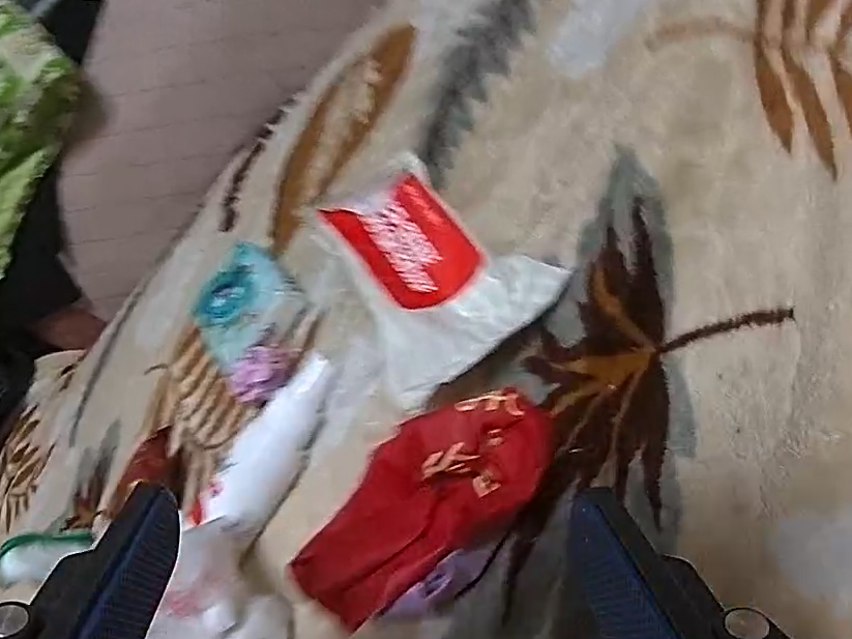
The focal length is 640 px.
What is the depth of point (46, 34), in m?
0.46
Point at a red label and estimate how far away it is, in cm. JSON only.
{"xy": [434, 269], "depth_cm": 21.7}
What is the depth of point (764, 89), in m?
0.17
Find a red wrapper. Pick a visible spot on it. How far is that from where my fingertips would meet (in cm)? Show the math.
Where the fingertips would meet: pixel (376, 499), depth ≈ 12.9 cm
Red wrapper: pixel (434, 509), depth ≈ 17.2 cm
Forward = object depth - fingertip depth = 17.2 - 12.9 = 4.3 cm
Right of the fingertips ≈ 1.6 cm
Down from the fingertips ≈ 1.5 cm
Total distance = √(forward² + right² + down²) = √(4.3² + 1.6² + 1.5²) = 4.8 cm
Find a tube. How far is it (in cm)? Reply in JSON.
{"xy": [280, 437], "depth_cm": 25.6}
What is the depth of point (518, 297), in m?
0.21
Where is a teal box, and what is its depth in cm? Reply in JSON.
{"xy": [237, 294], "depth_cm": 33.7}
